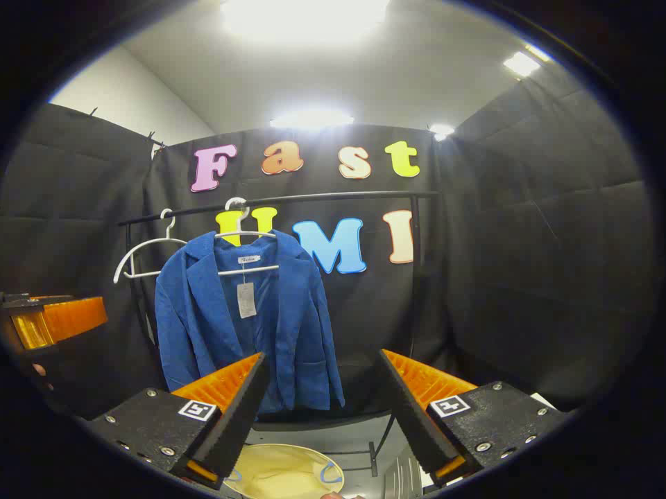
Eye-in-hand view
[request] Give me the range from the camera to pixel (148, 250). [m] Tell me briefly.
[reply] Roughly 0.816 m.
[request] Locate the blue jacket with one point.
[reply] (250, 326)
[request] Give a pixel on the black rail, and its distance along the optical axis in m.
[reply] (333, 197), 0.472 m
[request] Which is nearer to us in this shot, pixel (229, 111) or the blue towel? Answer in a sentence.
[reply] The camera can't see the blue towel from here.
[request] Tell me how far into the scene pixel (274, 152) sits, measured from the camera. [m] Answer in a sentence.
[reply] The camera is 1.057 m from pixel (274, 152).
